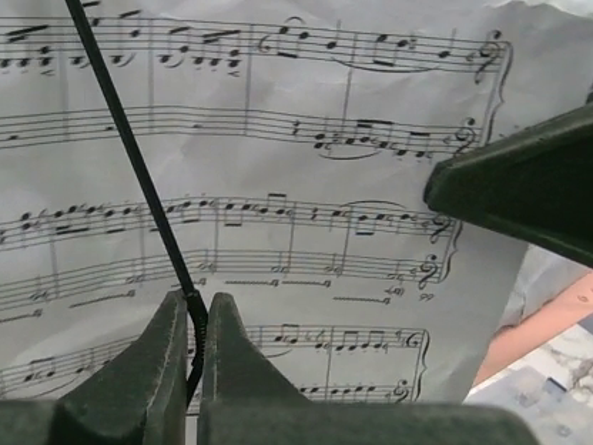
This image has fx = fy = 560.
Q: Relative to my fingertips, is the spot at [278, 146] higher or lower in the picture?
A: Higher
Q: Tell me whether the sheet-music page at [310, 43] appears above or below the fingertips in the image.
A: Above
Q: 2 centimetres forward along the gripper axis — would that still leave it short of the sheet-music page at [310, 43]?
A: Yes
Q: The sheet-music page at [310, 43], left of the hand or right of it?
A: Right
